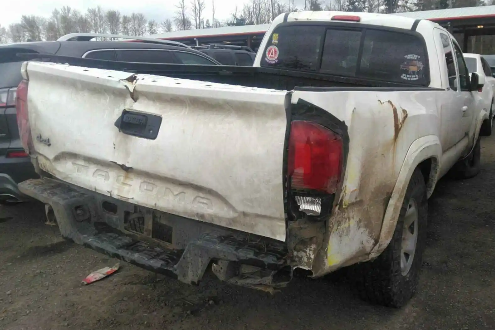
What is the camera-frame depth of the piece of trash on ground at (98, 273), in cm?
339.2
